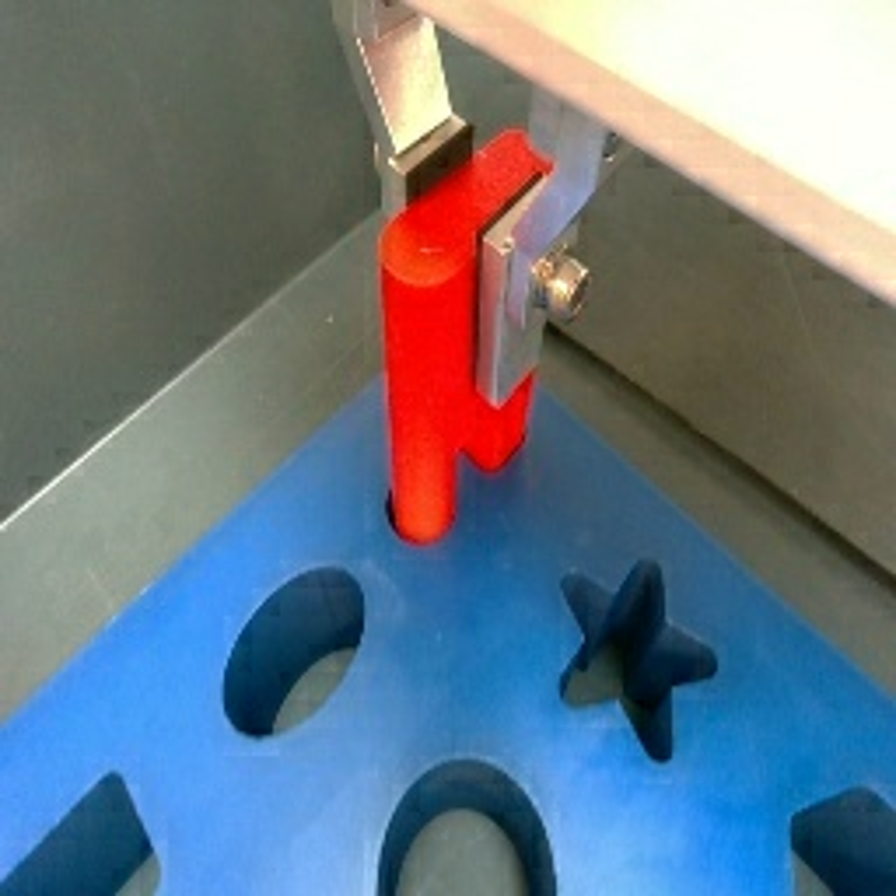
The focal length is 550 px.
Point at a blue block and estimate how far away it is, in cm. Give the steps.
Location: (155, 733)
Endpoints: (96, 640), (820, 640)
Apparent size = 820 - 96 = 724 px
Physical size ~ 21.4 cm
Distance = focal length * physical size / apparent size = 550 * 21.4 / 724 = 16.3 cm
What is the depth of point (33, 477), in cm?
24.4
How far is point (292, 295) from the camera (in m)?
0.306
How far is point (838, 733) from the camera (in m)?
0.146
